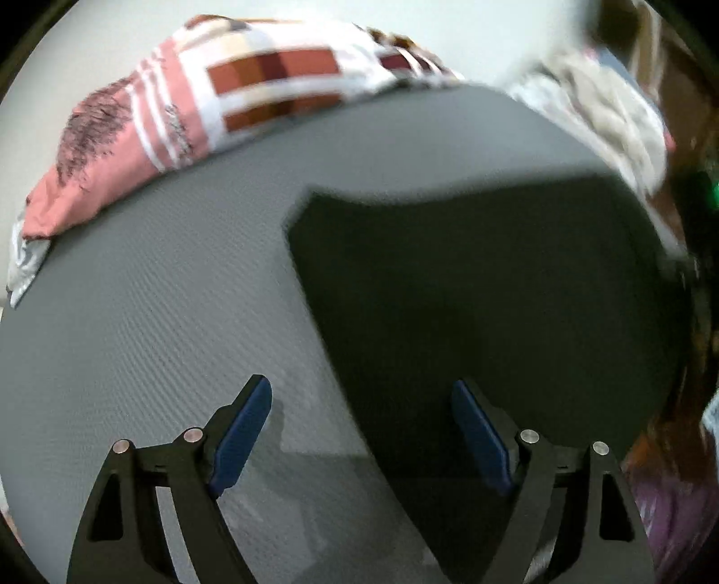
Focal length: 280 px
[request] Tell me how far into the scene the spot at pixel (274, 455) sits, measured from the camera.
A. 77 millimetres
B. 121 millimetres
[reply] B. 121 millimetres
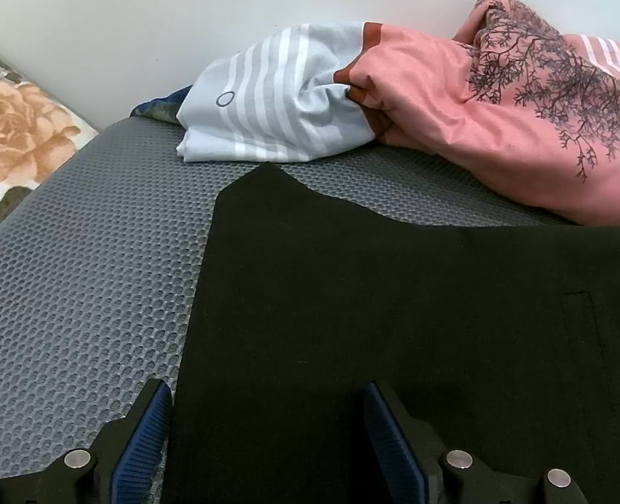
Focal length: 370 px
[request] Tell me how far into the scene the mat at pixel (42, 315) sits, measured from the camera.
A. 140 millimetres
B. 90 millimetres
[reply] A. 140 millimetres
